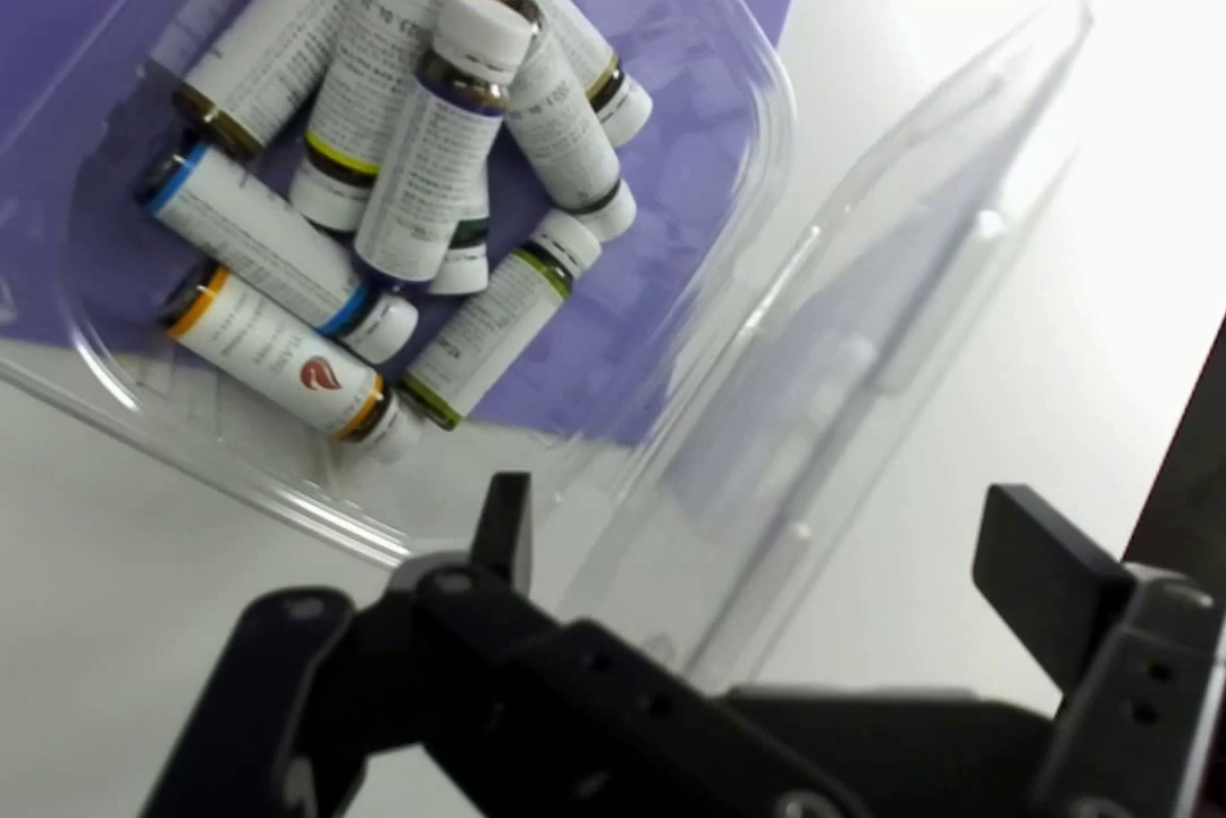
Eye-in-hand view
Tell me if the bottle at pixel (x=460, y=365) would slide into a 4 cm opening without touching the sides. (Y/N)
Y
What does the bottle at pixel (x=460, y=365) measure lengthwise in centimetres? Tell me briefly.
Probably 7.7 cm.
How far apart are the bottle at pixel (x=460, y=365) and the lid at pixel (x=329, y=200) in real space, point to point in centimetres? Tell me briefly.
6.2 cm
